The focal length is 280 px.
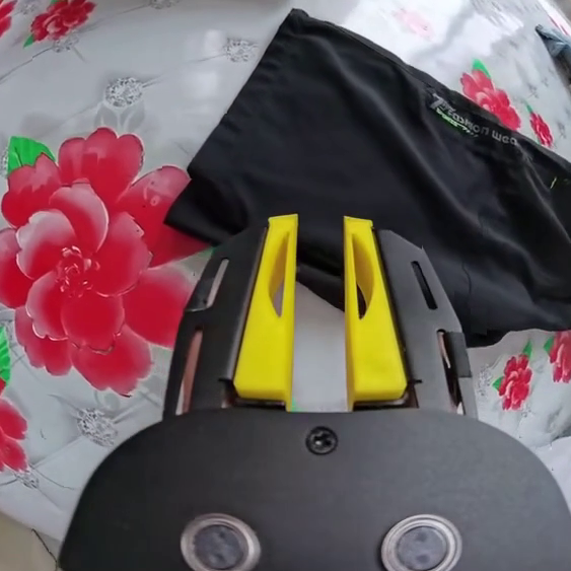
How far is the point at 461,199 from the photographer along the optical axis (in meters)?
0.280

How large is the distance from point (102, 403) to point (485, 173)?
474 millimetres

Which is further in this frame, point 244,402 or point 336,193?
point 336,193

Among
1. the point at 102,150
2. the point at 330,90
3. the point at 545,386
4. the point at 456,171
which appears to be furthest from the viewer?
the point at 545,386

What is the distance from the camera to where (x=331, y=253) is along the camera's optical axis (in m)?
0.233

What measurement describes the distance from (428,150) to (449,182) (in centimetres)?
4.5

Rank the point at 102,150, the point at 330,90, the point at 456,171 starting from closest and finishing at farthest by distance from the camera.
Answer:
the point at 102,150 → the point at 330,90 → the point at 456,171

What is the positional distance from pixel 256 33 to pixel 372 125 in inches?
6.41

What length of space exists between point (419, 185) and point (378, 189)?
0.157 feet

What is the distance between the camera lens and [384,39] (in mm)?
261

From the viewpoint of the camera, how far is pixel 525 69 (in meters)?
0.345

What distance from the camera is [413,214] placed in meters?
0.262

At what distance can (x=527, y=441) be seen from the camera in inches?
12.00

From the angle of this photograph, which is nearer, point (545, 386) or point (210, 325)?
point (210, 325)

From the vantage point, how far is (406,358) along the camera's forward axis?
7.1cm

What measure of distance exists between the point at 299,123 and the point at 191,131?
98mm

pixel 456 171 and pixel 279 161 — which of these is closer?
pixel 279 161

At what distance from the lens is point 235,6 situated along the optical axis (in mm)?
216

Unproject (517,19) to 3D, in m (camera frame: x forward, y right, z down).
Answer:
(0.368, 0.631, -0.698)

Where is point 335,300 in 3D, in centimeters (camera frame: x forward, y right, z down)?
(24.0, 4.1, 1.3)

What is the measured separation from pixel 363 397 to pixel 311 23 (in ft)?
1.151

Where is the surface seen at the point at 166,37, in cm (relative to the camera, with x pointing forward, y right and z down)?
(20.2, -13.2, -23.6)

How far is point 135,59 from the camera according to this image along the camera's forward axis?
0.197 m
